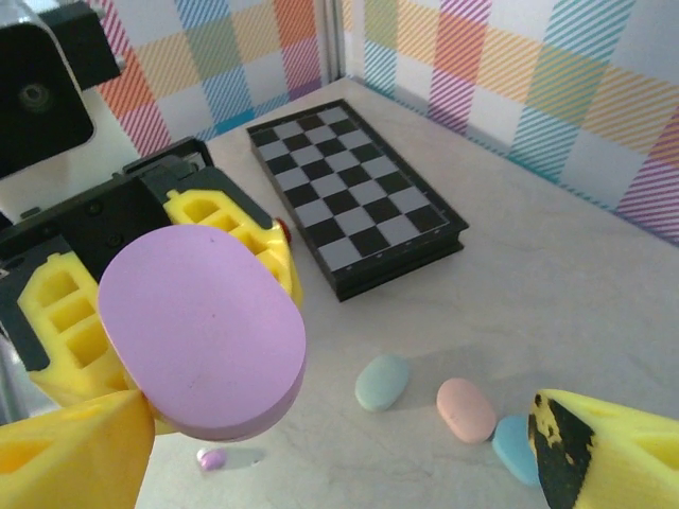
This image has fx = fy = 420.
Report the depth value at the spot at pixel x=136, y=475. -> 8.7 cm.
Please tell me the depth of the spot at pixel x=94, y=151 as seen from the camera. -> It's 15.7 cm away.
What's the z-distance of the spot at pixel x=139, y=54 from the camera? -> The depth is 65.0 cm.
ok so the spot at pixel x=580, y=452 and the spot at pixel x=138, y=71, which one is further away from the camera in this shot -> Looks like the spot at pixel x=138, y=71.
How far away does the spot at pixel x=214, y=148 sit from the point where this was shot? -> It's 72.7 cm away.
